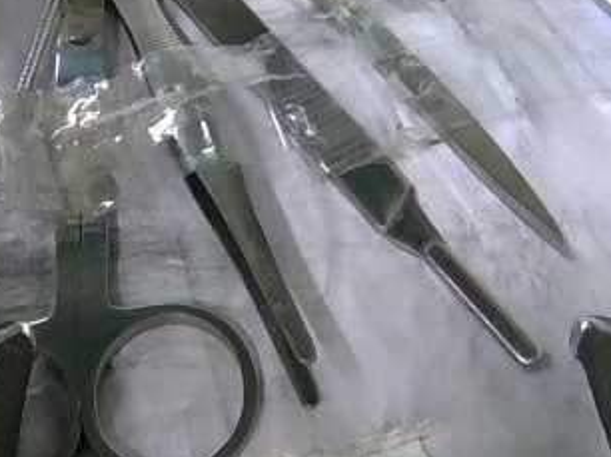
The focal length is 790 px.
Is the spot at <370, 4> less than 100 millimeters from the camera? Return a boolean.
False
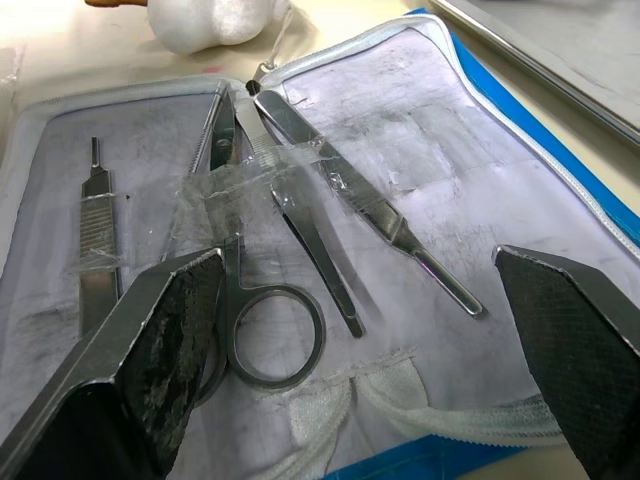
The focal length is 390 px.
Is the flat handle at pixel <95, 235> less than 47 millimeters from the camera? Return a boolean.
False
